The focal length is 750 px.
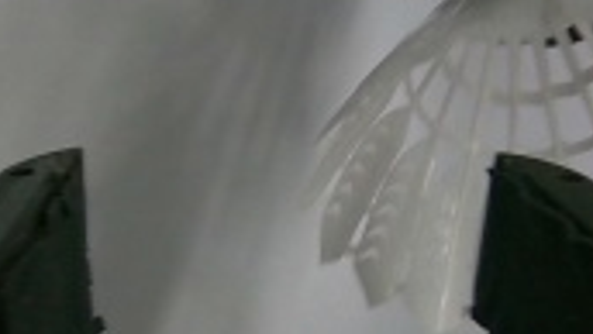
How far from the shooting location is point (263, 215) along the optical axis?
214mm

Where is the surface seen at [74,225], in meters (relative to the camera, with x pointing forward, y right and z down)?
(0.092, -0.028, 0.007)

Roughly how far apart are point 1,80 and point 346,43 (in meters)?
0.105

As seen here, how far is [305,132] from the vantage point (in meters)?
0.225

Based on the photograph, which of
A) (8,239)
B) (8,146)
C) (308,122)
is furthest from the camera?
(308,122)

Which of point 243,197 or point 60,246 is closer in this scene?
point 60,246

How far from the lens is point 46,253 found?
8.1 centimetres

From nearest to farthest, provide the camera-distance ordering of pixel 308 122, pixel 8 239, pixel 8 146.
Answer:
pixel 8 239 → pixel 8 146 → pixel 308 122

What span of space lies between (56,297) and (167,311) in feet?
0.386

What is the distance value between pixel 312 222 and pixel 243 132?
33 mm

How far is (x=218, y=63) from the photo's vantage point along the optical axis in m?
0.223

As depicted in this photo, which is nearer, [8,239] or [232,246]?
[8,239]

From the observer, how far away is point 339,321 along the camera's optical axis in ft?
0.697

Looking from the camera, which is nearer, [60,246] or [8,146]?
[60,246]

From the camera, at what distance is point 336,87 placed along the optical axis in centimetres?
23.2

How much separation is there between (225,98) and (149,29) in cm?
3.0

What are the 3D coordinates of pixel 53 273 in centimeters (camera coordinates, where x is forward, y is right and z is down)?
(8.3, -2.8, 1.2)

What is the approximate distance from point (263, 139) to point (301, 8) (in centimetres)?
4.6

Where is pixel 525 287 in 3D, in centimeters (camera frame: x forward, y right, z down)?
(9.4, 2.8, 1.5)

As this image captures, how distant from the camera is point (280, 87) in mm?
227

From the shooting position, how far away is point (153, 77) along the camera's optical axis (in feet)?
0.707

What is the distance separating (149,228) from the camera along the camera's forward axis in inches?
8.00
